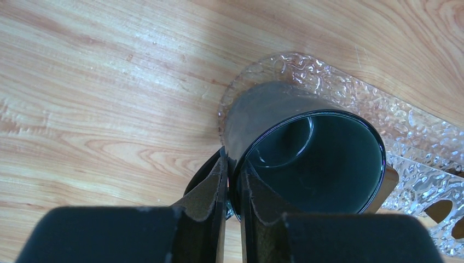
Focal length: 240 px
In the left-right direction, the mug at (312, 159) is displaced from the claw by 0.065 metres right.
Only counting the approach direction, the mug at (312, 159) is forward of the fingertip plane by 0.028 metres.
